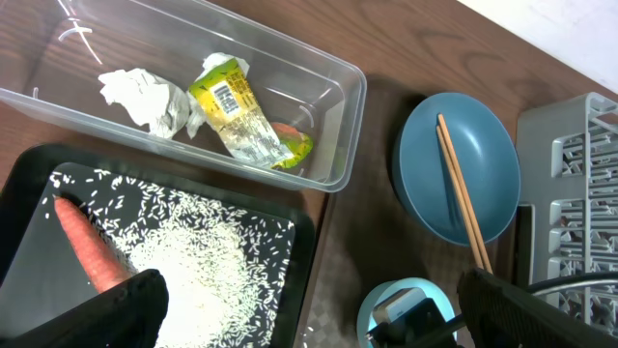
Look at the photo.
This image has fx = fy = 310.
shallower of the spot at x=390, y=228 and the spot at x=209, y=173: spot at x=209, y=173
the spot at x=495, y=65 depth estimate (centimetres): 53.4
closer: the spot at x=488, y=192 or the spot at x=26, y=260: spot at x=26, y=260
estimated 3D distance, the spot at x=495, y=65 to the spot at x=83, y=243 (centimetres): 63.1
range to the spot at x=75, y=240 (centimetres): 27.7
straight-line distance the spot at x=75, y=240 to the spot at x=390, y=228 (centimetres): 34.1
range the spot at x=488, y=192 to the spot at x=209, y=173 (centimetres): 38.6
